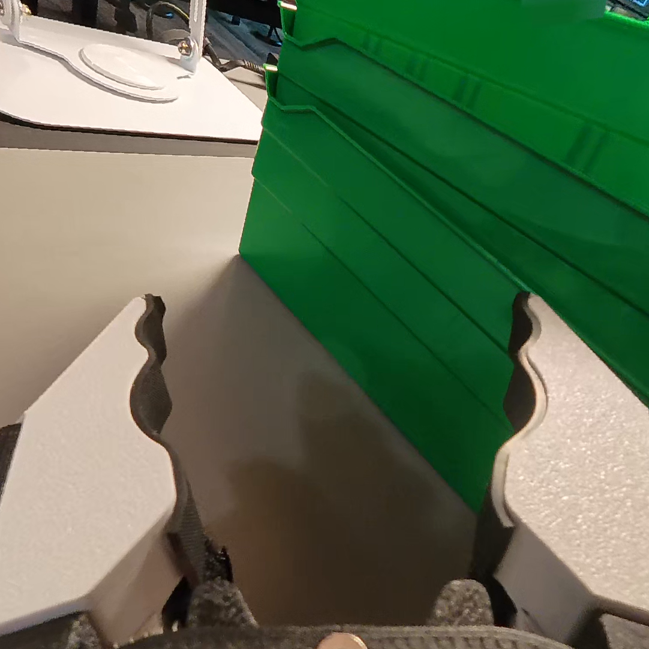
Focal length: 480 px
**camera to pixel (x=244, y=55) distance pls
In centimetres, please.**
341.8 centimetres

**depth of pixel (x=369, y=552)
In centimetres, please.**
18.3 centimetres

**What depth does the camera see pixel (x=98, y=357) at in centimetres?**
10.4 centimetres

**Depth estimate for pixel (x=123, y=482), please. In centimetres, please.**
7.5 centimetres

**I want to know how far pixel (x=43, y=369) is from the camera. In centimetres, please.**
18.6 centimetres

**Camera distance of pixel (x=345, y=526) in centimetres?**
18.8 centimetres

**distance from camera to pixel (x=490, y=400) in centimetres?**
19.2 centimetres

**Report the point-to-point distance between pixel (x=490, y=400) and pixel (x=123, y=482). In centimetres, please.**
15.3 centimetres

